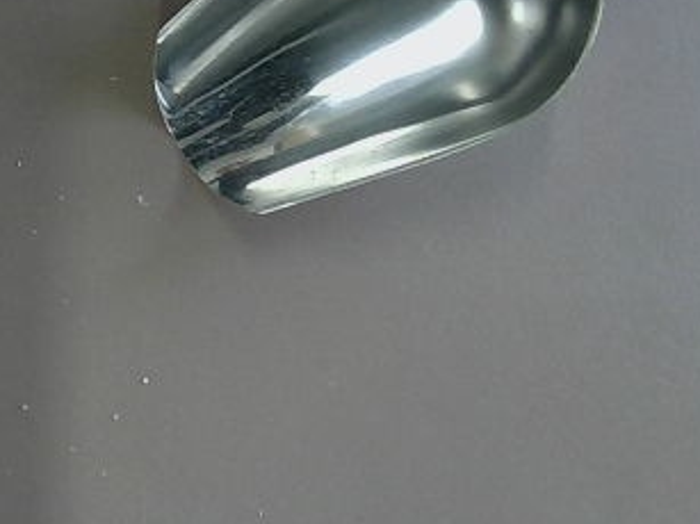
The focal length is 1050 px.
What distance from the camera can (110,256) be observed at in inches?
14.12

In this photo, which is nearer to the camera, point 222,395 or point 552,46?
point 552,46

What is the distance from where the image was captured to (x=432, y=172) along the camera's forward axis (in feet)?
1.217

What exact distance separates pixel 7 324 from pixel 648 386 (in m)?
0.224

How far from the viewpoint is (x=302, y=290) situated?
0.369 m

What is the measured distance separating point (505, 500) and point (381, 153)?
13.1cm

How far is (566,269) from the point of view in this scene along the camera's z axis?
1.249 feet

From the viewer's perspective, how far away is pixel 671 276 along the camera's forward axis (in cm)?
38.6

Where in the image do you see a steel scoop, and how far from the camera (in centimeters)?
[381,33], 33.4 centimeters

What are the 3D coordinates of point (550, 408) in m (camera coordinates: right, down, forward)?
(0.069, 0.050, 0.385)

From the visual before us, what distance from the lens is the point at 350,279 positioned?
0.371 m

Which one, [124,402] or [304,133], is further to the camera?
[124,402]

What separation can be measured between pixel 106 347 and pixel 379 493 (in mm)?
108

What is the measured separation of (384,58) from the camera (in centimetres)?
33.6

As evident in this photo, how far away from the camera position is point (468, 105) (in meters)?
0.343

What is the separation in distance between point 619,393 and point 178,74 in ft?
0.620

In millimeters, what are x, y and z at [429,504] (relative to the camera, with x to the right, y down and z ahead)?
(27, 84, 383)
